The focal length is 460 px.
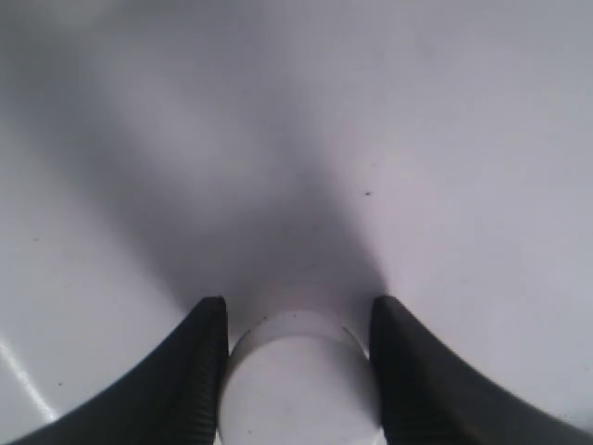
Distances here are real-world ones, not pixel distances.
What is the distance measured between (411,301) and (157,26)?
102 mm

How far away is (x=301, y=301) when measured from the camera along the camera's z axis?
5.21 inches

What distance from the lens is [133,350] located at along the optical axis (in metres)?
0.141

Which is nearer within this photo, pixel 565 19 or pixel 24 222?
pixel 565 19

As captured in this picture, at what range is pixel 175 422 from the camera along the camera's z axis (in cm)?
7.2

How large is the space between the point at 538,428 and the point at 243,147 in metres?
0.091

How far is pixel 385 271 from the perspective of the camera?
0.128 metres

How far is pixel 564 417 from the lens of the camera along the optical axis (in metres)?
0.132

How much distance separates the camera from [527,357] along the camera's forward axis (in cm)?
13.0

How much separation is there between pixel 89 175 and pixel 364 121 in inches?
3.10

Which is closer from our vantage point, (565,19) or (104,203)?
(565,19)

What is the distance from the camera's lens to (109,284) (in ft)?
0.449

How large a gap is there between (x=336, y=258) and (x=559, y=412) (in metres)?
0.078

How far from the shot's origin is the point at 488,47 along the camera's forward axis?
0.375 ft

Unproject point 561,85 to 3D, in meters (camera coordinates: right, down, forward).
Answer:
(0.066, -0.029, 0.115)

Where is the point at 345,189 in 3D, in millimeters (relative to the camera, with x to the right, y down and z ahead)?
(14, -4, 125)

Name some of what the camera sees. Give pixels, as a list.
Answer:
- bottle cap (298, 375)
